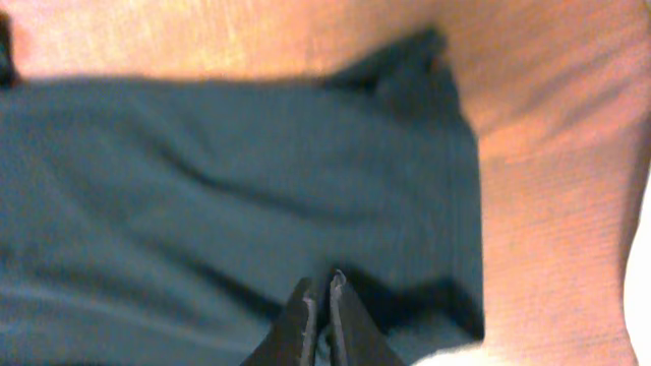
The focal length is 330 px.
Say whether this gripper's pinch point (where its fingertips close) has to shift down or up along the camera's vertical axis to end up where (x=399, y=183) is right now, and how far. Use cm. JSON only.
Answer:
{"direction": "up", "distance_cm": 3.4}

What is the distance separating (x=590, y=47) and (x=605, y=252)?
0.121 meters

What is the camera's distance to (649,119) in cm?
18.6

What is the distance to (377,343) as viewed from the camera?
0.197ft

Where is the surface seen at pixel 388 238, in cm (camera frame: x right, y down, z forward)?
(4.4, 3.8, 22.0)

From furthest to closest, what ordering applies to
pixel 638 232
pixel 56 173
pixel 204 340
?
pixel 56 173
pixel 204 340
pixel 638 232

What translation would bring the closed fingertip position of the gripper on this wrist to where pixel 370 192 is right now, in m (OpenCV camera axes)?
(0.032, -0.027, 0.126)

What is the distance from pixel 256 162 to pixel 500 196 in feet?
0.536

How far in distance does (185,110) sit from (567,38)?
0.836 feet

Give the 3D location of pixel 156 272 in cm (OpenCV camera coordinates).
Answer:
(-13.1, 7.2, 25.8)

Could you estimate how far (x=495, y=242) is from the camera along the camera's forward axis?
0.678 ft

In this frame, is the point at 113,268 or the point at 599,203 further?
the point at 113,268

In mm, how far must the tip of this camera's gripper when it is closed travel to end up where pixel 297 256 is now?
142

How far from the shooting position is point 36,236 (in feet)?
0.916

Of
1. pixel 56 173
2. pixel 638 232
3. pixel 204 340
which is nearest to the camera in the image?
pixel 638 232

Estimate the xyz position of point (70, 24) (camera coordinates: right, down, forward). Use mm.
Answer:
(-206, -128, 267)

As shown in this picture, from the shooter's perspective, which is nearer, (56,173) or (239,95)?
(239,95)

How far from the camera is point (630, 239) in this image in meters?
0.191

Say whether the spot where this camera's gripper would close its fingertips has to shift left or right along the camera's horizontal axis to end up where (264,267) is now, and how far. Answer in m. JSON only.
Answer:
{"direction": "left", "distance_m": 0.042}

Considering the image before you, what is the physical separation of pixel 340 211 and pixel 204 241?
0.348 feet

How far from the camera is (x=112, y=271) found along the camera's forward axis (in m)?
0.266

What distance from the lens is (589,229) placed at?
7.67 inches

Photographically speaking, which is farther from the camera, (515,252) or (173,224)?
(173,224)

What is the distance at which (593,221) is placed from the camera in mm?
194

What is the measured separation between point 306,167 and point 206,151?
76 mm

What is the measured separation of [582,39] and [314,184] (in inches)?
7.19

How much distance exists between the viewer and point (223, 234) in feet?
0.806
